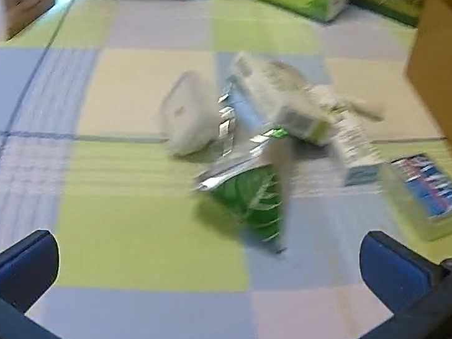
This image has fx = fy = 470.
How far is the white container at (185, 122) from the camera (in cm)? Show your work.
True span ≈ 7.6 cm
Opposite edges: (185, 72), (194, 153)
Span in the image = √((194 − 185)² + (153 − 72)²) = 81 px
Depth = focal length × true span ÷ span in the image = 470 × 7.6 ÷ 81 = 44.1 cm
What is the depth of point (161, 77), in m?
0.53
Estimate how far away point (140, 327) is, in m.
0.29
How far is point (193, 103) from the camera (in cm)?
41.2
